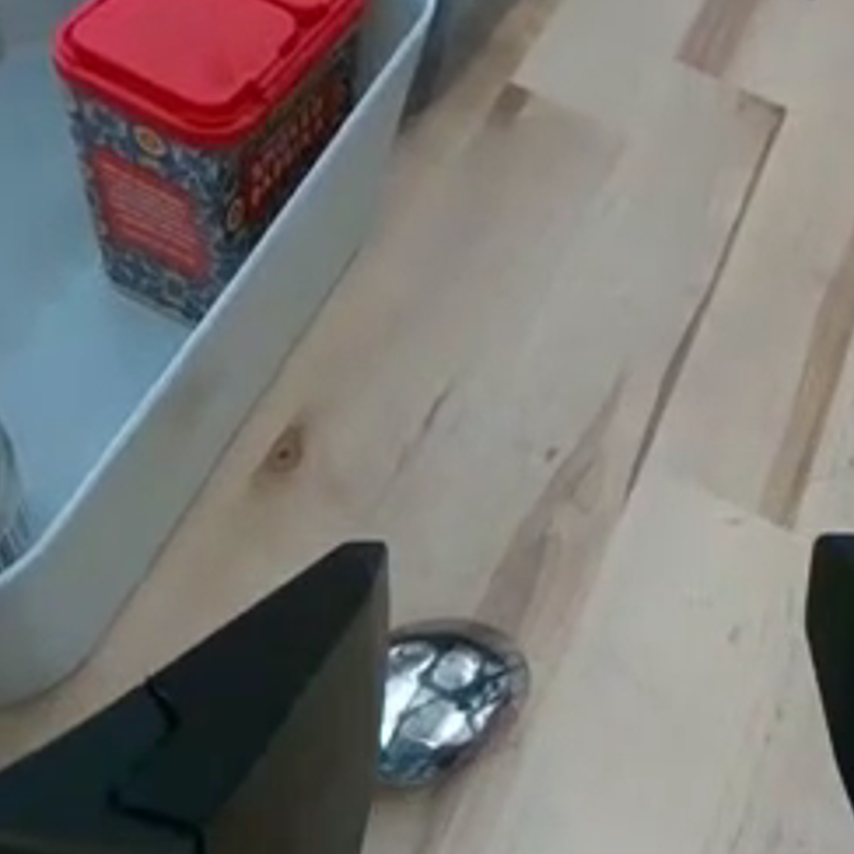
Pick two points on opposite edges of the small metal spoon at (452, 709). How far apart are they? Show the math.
Actual size ≈ 3.4 cm
Opposite edges: (448, 772), (458, 622)
Apparent size = √((458 − 448)² + (772 − 622)²) = 150 px
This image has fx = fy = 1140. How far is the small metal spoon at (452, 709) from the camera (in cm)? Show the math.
Depth = focal length × actual size ÷ apparent size = 1140 × 3.4 ÷ 150 = 25.8 cm
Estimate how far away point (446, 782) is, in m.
0.25
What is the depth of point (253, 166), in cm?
25.0
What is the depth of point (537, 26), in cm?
38.8
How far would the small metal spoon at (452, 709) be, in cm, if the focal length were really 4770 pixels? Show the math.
Depth = focal length × actual size ÷ apparent size = 4770 × 3.4 ÷ 150 = 108.1 cm
